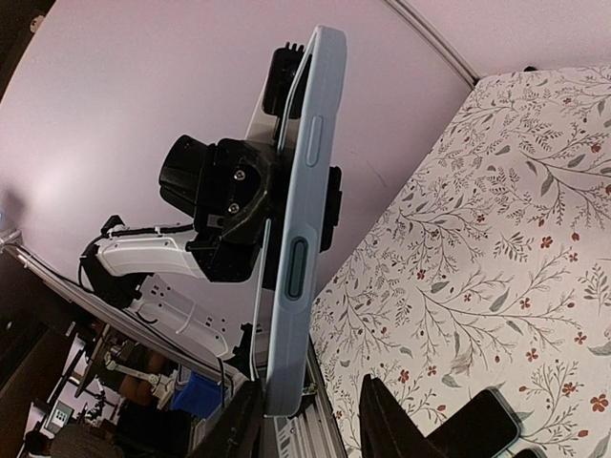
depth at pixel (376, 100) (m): 0.688
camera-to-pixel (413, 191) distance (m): 0.638
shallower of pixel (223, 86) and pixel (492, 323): pixel (492, 323)
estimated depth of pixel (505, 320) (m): 0.312
